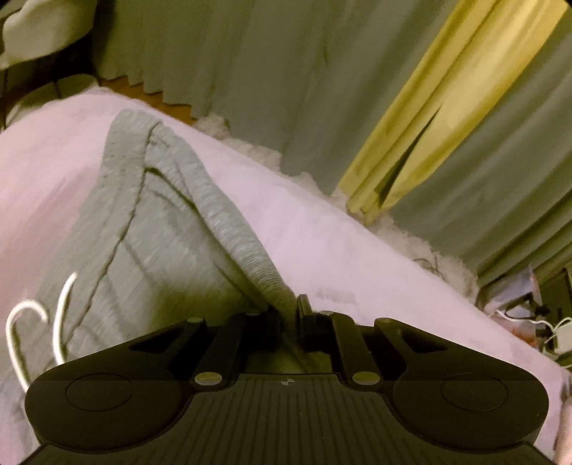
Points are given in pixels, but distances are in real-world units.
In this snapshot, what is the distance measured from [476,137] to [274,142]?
0.797 m

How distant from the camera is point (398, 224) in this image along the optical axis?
3.738 feet

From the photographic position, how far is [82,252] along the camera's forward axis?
0.169m

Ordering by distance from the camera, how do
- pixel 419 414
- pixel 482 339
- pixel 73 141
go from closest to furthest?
pixel 419 414
pixel 73 141
pixel 482 339

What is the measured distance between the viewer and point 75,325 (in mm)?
142

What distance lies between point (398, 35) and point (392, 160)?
17.51 inches

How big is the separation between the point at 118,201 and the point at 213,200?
0.296 feet

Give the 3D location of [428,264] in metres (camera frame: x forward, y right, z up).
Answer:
(1.110, 0.650, -0.119)

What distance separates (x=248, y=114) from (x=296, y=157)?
0.267 metres

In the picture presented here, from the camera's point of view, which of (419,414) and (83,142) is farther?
(83,142)

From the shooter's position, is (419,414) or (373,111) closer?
(419,414)

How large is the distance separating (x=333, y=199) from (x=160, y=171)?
972 millimetres

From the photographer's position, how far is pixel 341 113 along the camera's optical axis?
872mm

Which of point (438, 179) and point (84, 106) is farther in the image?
point (438, 179)

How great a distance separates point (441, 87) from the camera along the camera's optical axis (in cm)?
66.2

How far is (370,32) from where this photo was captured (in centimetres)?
61.7

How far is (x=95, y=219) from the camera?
0.179 m

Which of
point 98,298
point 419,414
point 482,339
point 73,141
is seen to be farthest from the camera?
point 482,339

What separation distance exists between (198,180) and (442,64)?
0.855 metres

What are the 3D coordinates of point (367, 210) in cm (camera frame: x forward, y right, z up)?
(108.3, 33.4, 11.4)

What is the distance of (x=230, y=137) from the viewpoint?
110.3 cm

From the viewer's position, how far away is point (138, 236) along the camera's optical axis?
0.602 feet

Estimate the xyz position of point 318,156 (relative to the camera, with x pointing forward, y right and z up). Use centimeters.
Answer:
(104.2, 12.6, 32.7)
